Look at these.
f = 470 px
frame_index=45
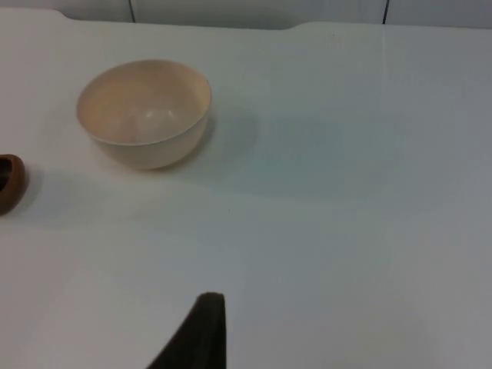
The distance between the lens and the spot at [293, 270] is 17.5 in.
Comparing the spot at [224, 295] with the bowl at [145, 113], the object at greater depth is the bowl at [145, 113].
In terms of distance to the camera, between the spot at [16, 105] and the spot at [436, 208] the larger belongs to the spot at [16, 105].
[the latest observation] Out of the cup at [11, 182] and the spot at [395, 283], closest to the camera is the spot at [395, 283].
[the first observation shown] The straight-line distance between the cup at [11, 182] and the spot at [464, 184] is 19.0 in.
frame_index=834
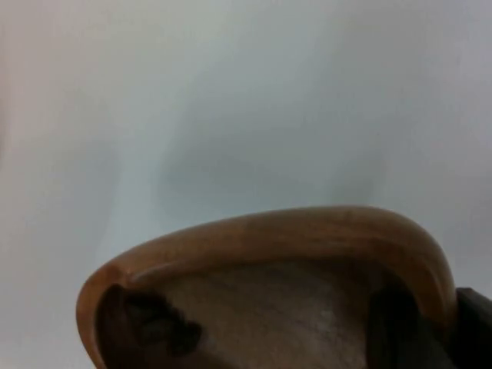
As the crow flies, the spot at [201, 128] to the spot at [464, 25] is 5.1 in.
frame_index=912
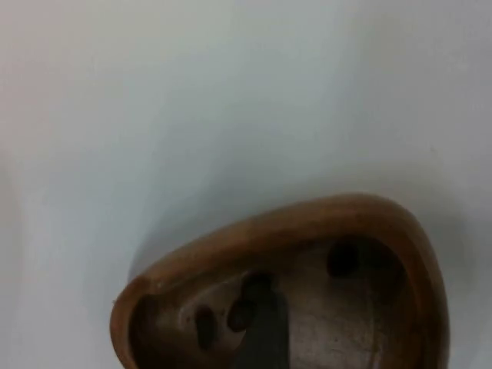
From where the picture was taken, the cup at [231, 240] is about 5.6 in away.
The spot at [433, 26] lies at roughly 5.5 in from the camera.
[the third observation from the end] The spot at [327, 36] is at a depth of 27.7 in.
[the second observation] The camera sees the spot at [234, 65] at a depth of 8.9 in.
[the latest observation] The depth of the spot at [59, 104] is 6.2 in.
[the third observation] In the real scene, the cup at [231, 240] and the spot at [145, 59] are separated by 2.6 in, point to point.
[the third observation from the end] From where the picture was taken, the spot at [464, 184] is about 19.9 in away.
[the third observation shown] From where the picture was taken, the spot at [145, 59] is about 6.0 in away.
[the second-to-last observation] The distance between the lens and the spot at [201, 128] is 8.9 in.
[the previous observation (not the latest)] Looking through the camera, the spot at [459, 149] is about 8.5 in away.
